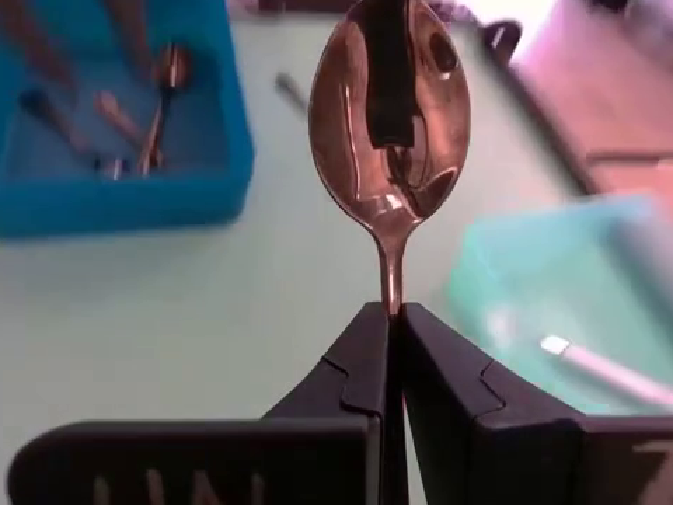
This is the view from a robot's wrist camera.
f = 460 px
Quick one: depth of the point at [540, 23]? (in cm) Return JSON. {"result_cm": 278.1}
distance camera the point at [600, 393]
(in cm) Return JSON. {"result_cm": 32.1}
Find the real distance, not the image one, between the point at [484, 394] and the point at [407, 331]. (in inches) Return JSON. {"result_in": 1.2}
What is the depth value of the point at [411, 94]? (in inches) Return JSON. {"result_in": 4.2}
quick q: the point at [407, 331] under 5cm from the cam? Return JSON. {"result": false}
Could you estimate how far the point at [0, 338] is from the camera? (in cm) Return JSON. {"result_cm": 27.4}
